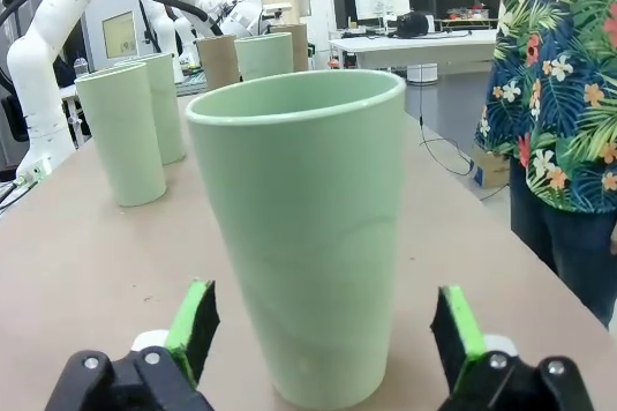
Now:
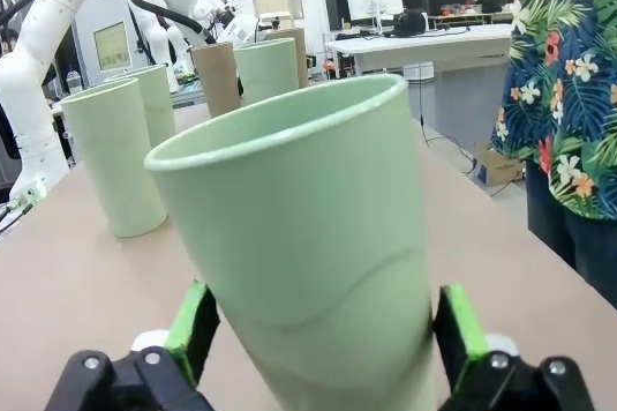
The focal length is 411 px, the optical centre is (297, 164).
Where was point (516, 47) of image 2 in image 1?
[499, 49]
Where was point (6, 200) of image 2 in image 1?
[11, 178]
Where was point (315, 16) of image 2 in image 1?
[322, 14]
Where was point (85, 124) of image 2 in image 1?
[97, 101]
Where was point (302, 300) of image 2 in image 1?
[252, 198]
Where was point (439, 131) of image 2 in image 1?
[439, 132]
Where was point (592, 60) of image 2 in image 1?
[567, 61]
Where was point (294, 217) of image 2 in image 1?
[246, 135]
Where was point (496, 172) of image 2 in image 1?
[492, 175]
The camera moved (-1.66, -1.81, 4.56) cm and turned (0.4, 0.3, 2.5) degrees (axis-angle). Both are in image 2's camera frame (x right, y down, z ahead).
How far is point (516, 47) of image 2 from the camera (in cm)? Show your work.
In image 1: (499, 49)
Lens distortion: too large to triangulate
Depth by eye ≈ 53.5 cm
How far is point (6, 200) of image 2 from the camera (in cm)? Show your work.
In image 1: (11, 178)
Lens distortion: too large to triangulate
Depth by eye ≈ 207.4 cm
